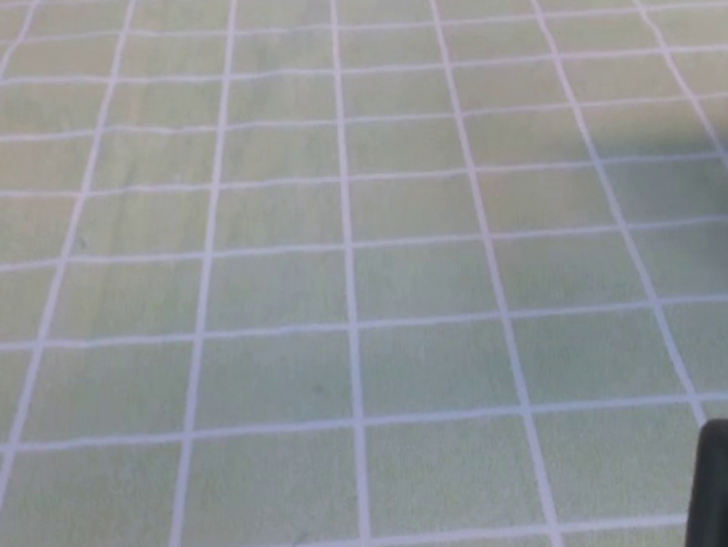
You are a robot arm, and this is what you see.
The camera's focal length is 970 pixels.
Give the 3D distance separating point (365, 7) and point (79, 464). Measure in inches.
about 11.5in
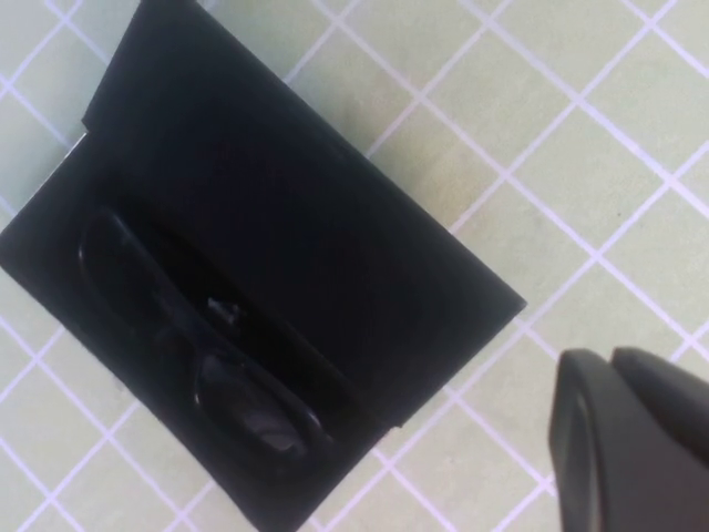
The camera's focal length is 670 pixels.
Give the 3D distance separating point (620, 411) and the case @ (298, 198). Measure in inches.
about 6.6in
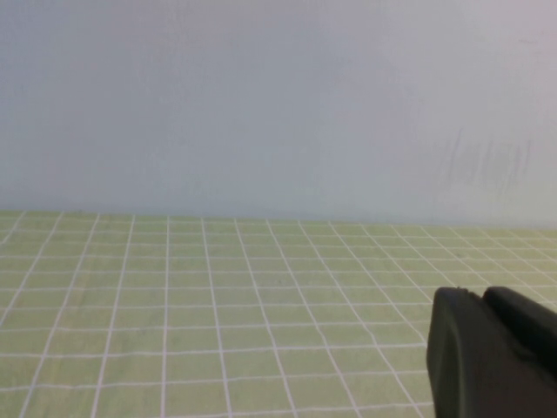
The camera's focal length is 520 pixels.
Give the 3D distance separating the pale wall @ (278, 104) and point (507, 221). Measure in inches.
about 17.8in
